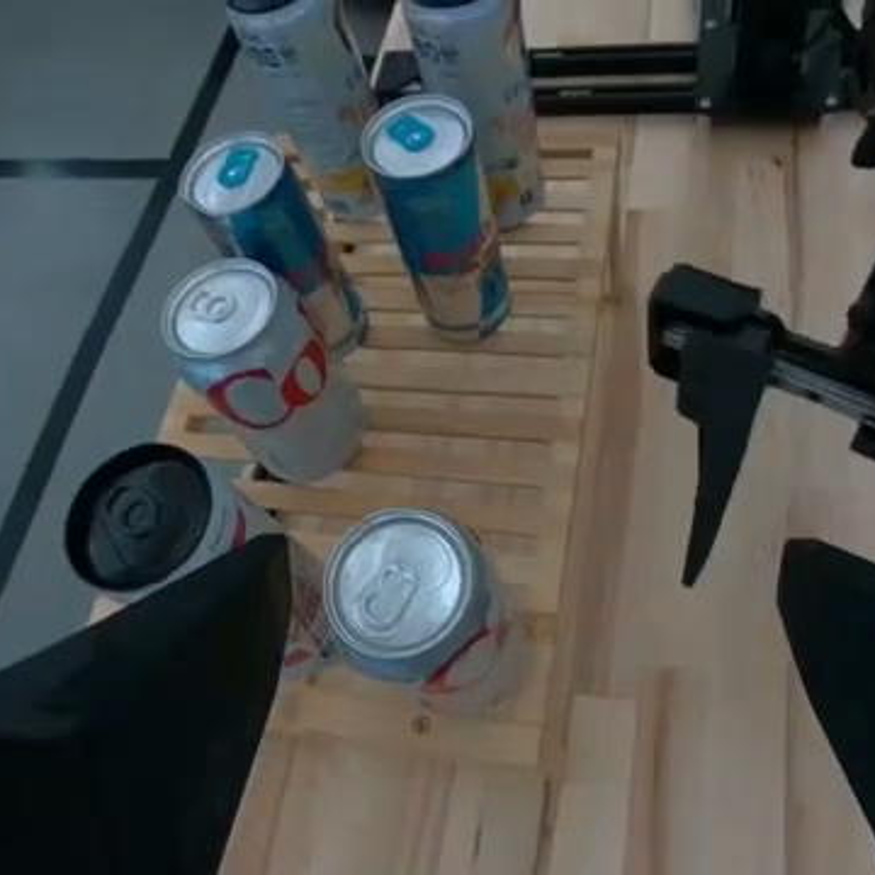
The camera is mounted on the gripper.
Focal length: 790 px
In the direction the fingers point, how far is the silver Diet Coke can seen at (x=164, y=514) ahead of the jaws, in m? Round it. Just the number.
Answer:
0.14
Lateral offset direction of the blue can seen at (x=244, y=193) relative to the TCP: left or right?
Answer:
left
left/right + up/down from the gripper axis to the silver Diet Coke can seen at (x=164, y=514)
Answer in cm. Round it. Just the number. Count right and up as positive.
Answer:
-12, -6
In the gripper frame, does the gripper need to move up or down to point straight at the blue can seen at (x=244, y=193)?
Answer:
up
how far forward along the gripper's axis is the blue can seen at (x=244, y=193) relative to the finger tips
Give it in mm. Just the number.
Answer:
281
